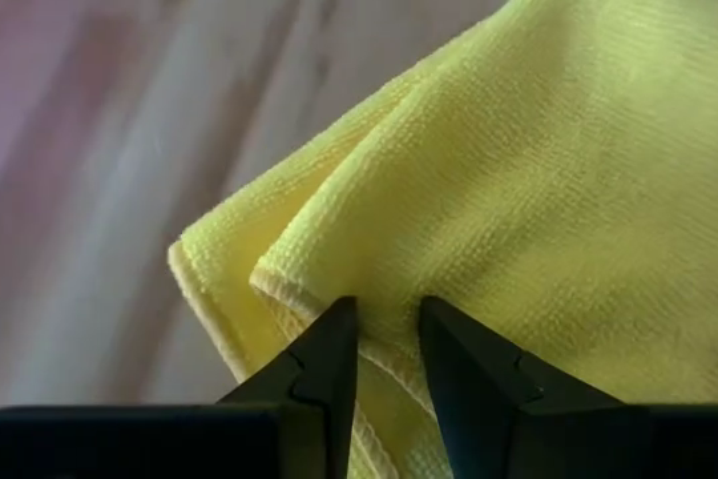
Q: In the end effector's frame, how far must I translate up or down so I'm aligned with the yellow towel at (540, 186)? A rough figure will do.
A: 3 cm up.
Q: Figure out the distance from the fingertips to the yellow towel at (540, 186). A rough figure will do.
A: 5 cm.
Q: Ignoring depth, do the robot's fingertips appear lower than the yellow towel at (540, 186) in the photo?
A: Yes.
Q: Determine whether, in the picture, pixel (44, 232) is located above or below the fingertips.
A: Above.
